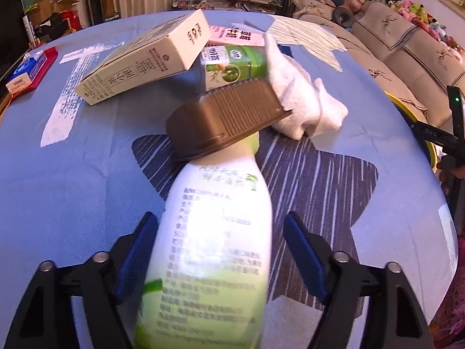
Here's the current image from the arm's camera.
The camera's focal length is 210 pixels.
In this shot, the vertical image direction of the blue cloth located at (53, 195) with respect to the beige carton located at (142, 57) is down.
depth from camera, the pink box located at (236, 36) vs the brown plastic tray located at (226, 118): farther
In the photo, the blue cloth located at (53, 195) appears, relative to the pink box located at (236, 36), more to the left.
